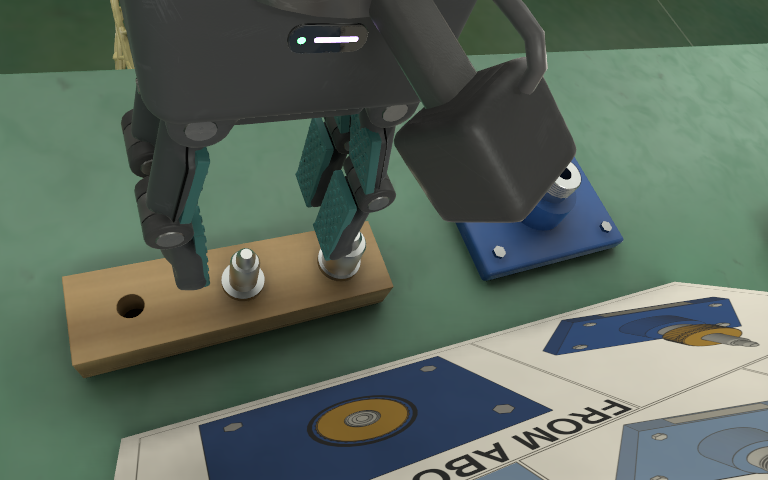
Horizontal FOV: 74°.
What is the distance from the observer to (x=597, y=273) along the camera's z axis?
413 millimetres

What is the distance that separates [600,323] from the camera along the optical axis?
34.1cm

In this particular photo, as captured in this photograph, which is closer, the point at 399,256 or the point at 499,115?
the point at 499,115

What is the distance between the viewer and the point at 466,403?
0.25 metres

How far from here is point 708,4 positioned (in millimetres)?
2594

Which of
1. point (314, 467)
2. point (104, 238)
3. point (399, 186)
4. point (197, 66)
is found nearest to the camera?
point (197, 66)

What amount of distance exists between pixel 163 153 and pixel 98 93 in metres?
0.27

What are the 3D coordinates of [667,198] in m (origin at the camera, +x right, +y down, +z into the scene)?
(0.271, -0.040, 0.484)

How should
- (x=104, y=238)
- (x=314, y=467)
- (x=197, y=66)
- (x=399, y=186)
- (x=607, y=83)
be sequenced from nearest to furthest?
1. (x=197, y=66)
2. (x=314, y=467)
3. (x=104, y=238)
4. (x=399, y=186)
5. (x=607, y=83)

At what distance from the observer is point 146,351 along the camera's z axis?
0.885 feet

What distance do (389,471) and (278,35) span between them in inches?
6.31

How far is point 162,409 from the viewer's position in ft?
0.91

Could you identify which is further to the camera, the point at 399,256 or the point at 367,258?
the point at 399,256

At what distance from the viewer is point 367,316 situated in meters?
0.34

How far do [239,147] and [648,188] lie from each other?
376mm

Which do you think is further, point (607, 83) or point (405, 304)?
point (607, 83)

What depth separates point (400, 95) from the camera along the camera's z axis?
14.3 centimetres

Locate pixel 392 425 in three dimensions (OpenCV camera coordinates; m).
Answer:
(0.004, 0.085, 0.233)

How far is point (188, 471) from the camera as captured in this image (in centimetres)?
21.6

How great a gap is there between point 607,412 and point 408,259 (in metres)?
0.18

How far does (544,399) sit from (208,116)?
19.6 cm

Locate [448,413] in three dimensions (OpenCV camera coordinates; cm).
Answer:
(3.0, 8.1, 23.8)

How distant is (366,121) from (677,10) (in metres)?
2.92
